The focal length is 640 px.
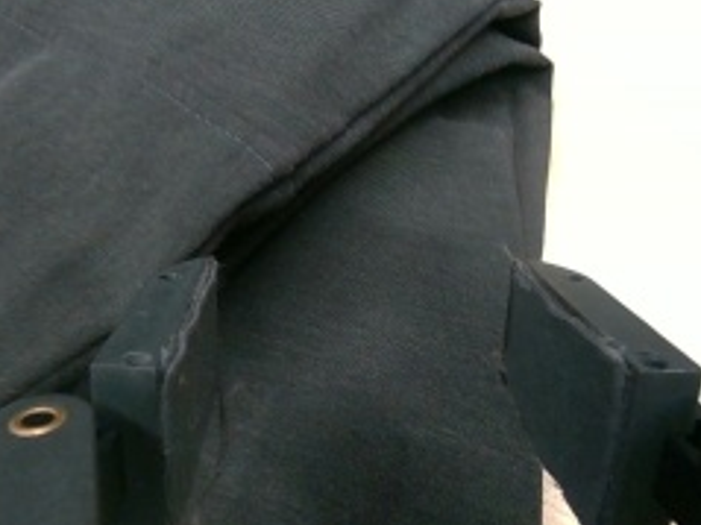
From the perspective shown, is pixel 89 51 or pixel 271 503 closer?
pixel 271 503

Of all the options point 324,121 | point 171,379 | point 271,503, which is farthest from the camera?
point 324,121

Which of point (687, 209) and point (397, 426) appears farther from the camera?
point (687, 209)

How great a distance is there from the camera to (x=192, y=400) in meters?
0.077

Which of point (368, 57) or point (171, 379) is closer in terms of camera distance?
point (171, 379)

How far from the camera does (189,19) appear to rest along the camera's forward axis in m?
0.164

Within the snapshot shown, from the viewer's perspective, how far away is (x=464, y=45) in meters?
0.168

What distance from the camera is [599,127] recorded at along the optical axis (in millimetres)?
192

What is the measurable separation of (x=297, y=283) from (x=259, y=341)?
0.018 m

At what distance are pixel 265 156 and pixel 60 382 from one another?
0.062 m

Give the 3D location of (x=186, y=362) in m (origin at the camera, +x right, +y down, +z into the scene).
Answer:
(-0.019, 0.012, 0.074)

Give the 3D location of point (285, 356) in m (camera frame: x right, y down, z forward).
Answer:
(-0.013, 0.019, 0.131)

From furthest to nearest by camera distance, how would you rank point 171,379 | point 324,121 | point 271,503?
point 324,121
point 271,503
point 171,379

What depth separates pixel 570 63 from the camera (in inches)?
8.10

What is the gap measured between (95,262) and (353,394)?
2.22 inches

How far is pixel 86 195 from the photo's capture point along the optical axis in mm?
130

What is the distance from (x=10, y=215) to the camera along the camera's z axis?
0.125 meters

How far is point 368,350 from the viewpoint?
130mm

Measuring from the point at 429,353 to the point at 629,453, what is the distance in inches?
2.40

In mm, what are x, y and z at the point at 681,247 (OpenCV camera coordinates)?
(86, -4, 171)

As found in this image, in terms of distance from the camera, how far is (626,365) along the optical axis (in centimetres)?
7.0

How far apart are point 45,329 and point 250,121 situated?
65 millimetres

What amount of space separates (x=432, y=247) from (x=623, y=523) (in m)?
0.084
